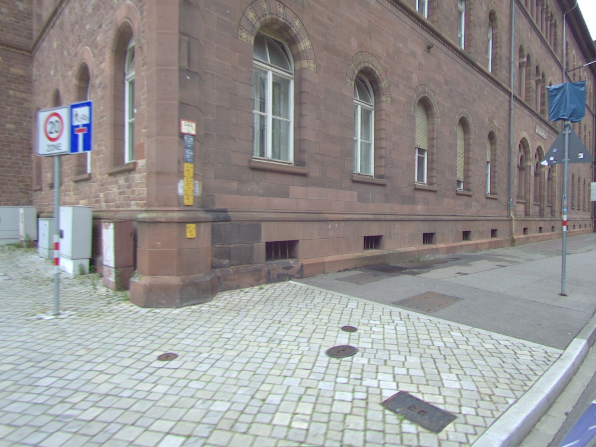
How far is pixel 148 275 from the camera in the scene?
5.36m

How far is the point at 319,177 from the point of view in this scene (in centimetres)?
817

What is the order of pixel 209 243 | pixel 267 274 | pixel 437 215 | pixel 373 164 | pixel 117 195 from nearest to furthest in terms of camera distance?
pixel 209 243, pixel 267 274, pixel 117 195, pixel 373 164, pixel 437 215

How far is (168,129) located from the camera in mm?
5425

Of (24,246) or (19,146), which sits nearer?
(24,246)

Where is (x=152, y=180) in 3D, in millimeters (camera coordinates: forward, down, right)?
(5498, -616, -2139)

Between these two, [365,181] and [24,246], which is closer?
[365,181]

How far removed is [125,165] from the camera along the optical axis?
7.28 metres

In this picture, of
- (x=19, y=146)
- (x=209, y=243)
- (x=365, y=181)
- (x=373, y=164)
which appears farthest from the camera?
(x=19, y=146)

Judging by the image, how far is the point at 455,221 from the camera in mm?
13076

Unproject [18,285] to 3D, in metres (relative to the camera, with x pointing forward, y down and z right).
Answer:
(6.82, 1.09, -5.05)

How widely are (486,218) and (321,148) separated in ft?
33.3

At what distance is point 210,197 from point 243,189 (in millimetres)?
694

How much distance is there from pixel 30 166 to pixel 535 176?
2587 cm

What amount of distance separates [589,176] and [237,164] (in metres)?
41.6

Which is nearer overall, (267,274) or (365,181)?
(267,274)

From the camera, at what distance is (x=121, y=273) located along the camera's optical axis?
6.41m

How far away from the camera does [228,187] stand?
6.52 meters

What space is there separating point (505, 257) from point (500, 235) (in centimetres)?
559

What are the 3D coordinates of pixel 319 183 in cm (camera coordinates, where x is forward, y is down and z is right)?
(816, -86, 48)

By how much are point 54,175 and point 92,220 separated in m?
4.99

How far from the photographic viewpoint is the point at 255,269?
6.73 m

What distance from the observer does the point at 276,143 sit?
331 inches
